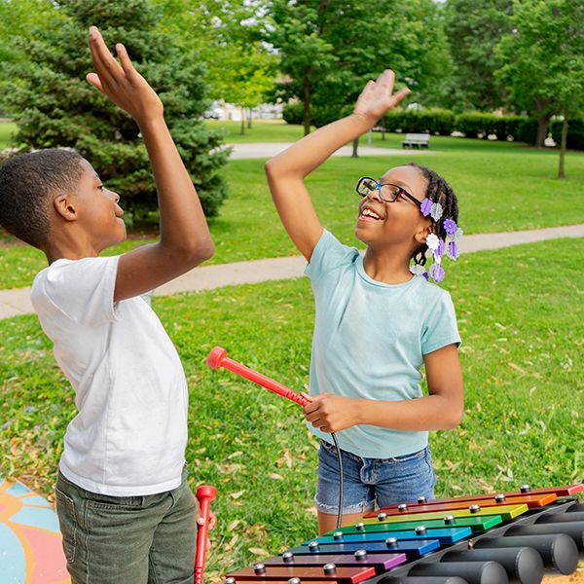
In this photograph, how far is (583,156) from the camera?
103 ft

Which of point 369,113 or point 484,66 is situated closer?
point 369,113

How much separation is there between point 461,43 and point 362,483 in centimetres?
4803

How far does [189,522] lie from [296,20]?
20967mm

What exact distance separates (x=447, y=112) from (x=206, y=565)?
142 ft

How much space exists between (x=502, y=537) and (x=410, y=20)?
98.6ft

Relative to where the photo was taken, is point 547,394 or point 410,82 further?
point 410,82

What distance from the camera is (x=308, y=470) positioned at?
475cm

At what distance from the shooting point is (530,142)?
129 ft

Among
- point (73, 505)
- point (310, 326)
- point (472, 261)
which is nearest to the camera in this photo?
point (73, 505)

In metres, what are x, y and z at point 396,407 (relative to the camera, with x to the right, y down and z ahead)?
(0.29, 0.32, 2.34)

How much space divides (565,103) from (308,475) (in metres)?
17.8

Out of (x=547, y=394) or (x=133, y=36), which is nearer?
(x=547, y=394)

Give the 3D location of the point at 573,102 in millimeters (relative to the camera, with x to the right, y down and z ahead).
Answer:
(6766, -4546, 20094)

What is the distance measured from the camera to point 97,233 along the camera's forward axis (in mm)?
2139

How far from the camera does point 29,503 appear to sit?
14.8ft

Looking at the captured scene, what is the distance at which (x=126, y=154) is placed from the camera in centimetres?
1178

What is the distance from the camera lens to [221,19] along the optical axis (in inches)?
783

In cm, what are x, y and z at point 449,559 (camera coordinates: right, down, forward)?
(33, 57, 177)

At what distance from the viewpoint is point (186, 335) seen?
695 cm

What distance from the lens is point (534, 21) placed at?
65.6 feet

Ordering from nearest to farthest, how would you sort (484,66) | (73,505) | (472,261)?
(73,505), (472,261), (484,66)

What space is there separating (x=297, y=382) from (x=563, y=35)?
55.1ft
